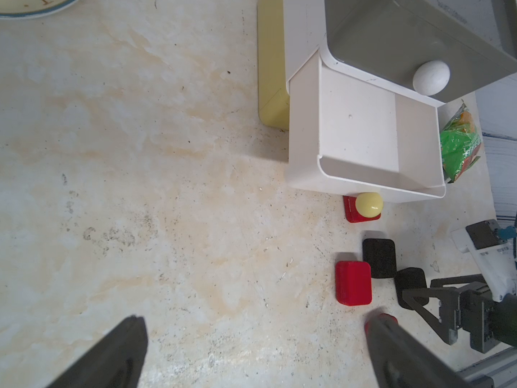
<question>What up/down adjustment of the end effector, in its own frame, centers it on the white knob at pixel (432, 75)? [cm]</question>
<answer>7.4 up</answer>
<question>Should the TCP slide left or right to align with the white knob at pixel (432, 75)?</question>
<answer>right</answer>
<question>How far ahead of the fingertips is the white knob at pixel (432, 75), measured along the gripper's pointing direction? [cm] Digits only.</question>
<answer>17.7</answer>
